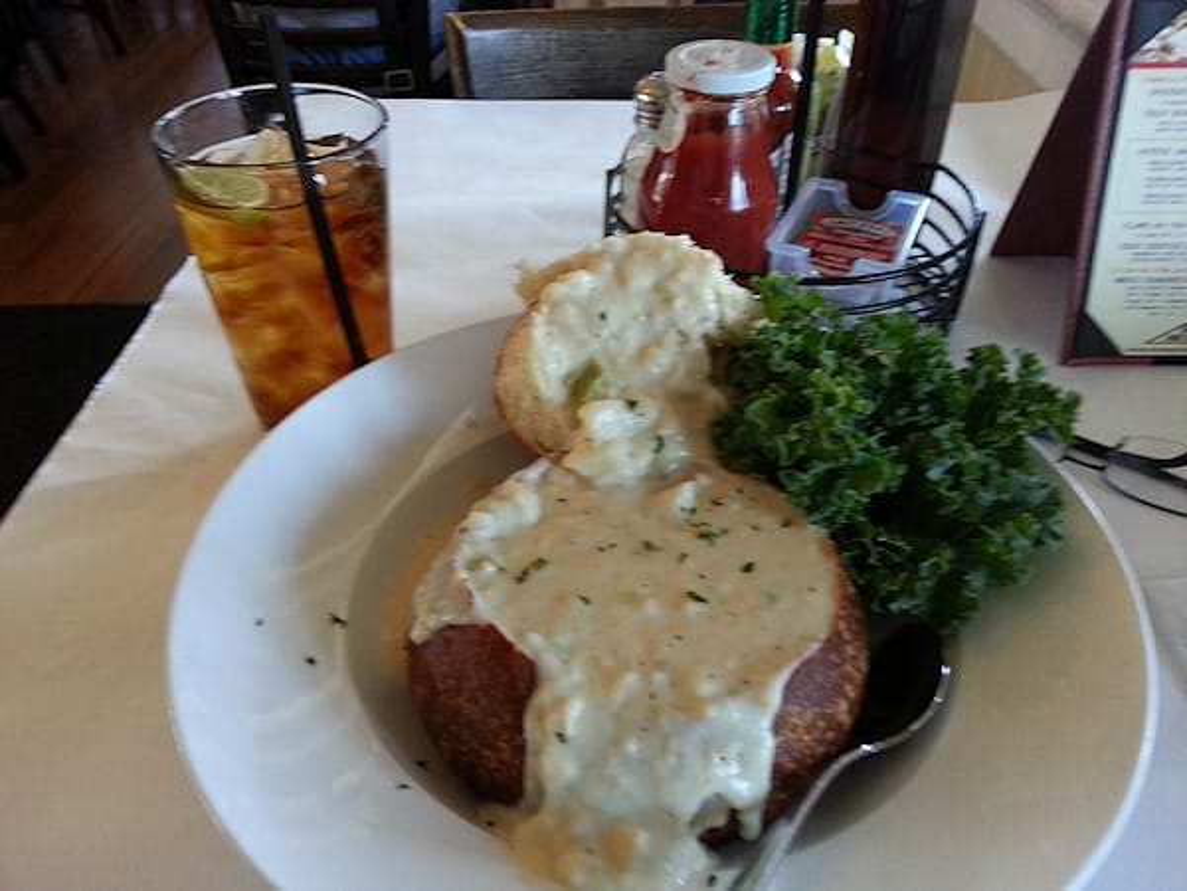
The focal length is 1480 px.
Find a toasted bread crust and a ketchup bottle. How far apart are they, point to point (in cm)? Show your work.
Toasted bread crust: pixel (505, 684), depth ≈ 46.9 cm
Ketchup bottle: pixel (715, 153), depth ≈ 59.7 cm
Difference in the image plane ≈ 20.9 cm
Depth difference = 59.7 - 46.9 = 12.8 cm
Total distance = sqrt(difference in the image plane^2 + depth difference^2) = sqrt(20.9^2 + 12.8^2) = 24.5 cm
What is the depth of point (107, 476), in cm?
61.0
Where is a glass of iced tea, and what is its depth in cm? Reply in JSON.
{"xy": [283, 234], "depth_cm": 58.6}
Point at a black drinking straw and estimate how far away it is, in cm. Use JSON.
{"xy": [311, 187], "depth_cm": 56.7}
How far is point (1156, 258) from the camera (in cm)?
63.7
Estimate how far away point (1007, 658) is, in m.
0.491
